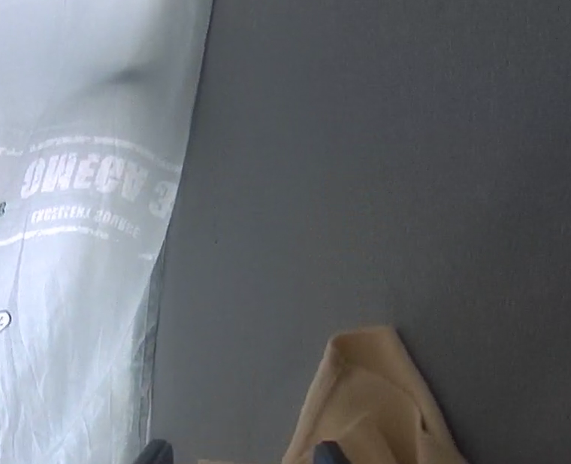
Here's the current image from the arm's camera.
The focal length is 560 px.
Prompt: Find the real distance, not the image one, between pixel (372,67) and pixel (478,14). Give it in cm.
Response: around 5.4 cm

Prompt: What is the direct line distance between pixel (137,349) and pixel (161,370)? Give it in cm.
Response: around 3.1 cm

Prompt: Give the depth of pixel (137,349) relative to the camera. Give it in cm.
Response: around 52.1 cm

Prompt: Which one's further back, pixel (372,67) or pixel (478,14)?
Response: pixel (372,67)

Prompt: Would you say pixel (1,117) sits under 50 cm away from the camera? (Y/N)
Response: Y

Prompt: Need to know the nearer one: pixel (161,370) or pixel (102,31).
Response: pixel (102,31)

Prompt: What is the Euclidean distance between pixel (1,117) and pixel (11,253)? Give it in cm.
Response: around 11.3 cm

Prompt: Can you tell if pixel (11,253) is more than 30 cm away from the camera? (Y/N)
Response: Y

